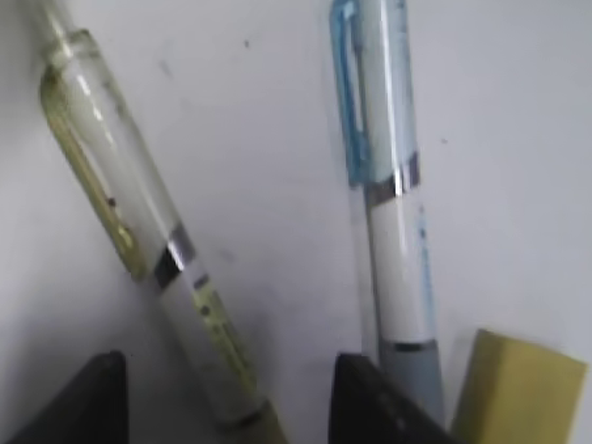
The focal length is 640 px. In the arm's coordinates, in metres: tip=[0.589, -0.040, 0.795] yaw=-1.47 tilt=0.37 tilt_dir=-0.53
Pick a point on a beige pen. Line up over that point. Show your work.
Beige pen: at (177, 292)
Going straight down, the gripper lands at: (207, 384)
Gap right in the image ~ -0.007 m
Gap up in the image ~ 0.021 m
Image right, in the arm's axes = (cos(yaw), sin(yaw)) = (cos(-1.47), sin(-1.47)) = (0.101, -0.995)
Image up, in the arm's axes = (-sin(yaw), cos(yaw)) = (0.995, 0.101)
Move = gap right * image right + gap up * image up = -0.007 * (0.101, -0.995) + 0.021 * (0.995, 0.101) = (0.020, 0.009) m
New position = tip + move = (0.589, -0.040) + (0.020, 0.009) = (0.609, -0.031) m
Length of the move = sqrt(0.020**2 + 0.009**2) = 0.022 m
Lined up to begin with (within 0.02 m)? 0.022 >= 0.02, so no
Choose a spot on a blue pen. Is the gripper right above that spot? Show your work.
Blue pen: at (388, 218)
Going straight down, the gripper lands at: (207, 384)
Gap right in the image ~ 0.043 m
Gap up in the image ~ 0.036 m
Image right, in the arm's axes = (cos(yaw), sin(yaw)) = (cos(-1.47), sin(-1.47)) = (0.101, -0.995)
Image up, in the arm's axes = (-sin(yaw), cos(yaw)) = (0.995, 0.101)
Move = gap right * image right + gap up * image up = 0.043 * (0.101, -0.995) + 0.036 * (0.995, 0.101) = (0.040, -0.039) m
New position = tip + move = (0.589, -0.040) + (0.040, -0.039) = (0.629, -0.079) m
Length of the move = sqrt(0.040**2 + (-0.039)**2) = 0.056 m
Lined up (within 0.02 m)? 0.056 >= 0.02, so no
